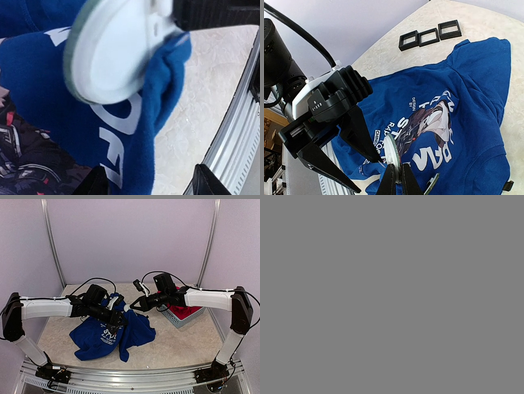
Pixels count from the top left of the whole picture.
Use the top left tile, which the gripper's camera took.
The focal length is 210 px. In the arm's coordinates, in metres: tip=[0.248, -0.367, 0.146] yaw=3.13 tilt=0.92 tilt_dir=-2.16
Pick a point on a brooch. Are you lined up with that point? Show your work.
Brooch: at (117, 39)
Going straight down, the gripper lands at: (71, 148)
Gap right in the image ≈ -0.043 m (measured in the arm's xy plane; from this camera angle, the point appears right of the landing spot)
Gap up in the image ≈ 0.040 m
Image right, in the arm's axes = (cos(yaw), sin(yaw)) = (cos(3.13), sin(3.13)) = (-1.000, 0.012)
Image up, in the arm's axes = (-sin(yaw), cos(yaw)) = (-0.012, -1.000)
Move = gap right × image right + gap up × image up = -0.043 × (-1.000, 0.012) + 0.040 × (-0.012, -1.000) = (0.043, -0.041) m
Goal = tip + move = (0.248, -0.367) + (0.043, -0.041) = (0.291, -0.408) m
Length of the move = √(0.043² + (-0.041)²) = 0.059 m
Lined up (within 0.02 m)? 0.059 ≥ 0.02, so no
